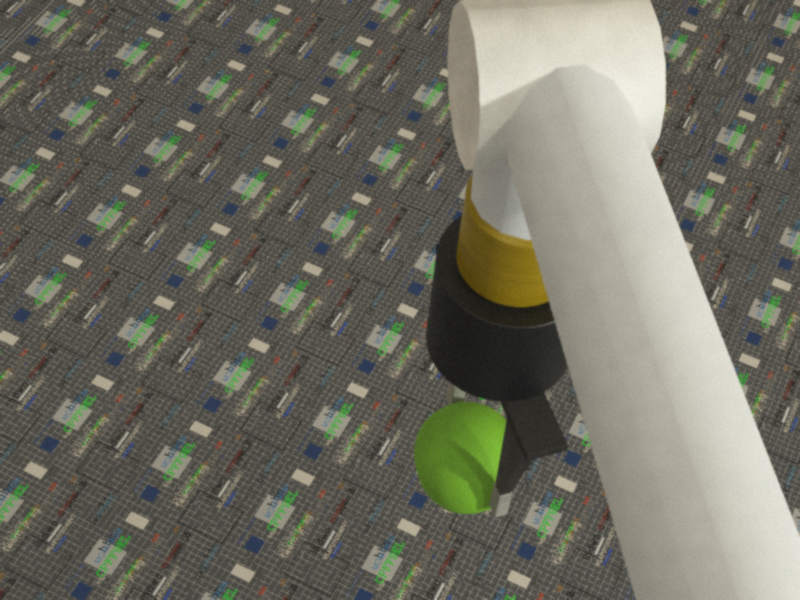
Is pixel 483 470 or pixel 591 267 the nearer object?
pixel 591 267

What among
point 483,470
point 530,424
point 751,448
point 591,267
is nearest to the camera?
point 751,448

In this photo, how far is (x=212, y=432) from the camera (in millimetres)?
1865

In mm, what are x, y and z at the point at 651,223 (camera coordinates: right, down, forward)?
(85, -26, 481)

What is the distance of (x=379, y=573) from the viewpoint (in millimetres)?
1757

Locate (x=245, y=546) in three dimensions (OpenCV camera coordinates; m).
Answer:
(-0.193, 0.308, 1.769)

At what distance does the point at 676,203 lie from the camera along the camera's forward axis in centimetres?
215.3

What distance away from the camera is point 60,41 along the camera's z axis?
2.290 metres

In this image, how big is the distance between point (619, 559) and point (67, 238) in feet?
2.963

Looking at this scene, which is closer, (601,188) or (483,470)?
(601,188)

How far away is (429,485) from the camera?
79.1 centimetres

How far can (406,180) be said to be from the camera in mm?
2151

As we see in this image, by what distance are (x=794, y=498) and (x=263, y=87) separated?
1.027 meters

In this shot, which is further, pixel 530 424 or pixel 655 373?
pixel 530 424

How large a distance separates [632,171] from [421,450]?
329 mm

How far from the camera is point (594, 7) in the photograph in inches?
21.46

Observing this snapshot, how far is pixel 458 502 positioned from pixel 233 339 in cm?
120.1

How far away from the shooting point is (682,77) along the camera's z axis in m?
2.320

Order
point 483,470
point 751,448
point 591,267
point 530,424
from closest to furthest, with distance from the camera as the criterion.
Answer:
point 751,448 < point 591,267 < point 530,424 < point 483,470

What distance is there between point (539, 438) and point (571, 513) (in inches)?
46.08

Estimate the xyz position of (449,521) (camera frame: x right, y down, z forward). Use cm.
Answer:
(6.3, 28.2, 180.6)

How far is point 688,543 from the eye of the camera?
0.400 m

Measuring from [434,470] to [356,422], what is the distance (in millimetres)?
1109
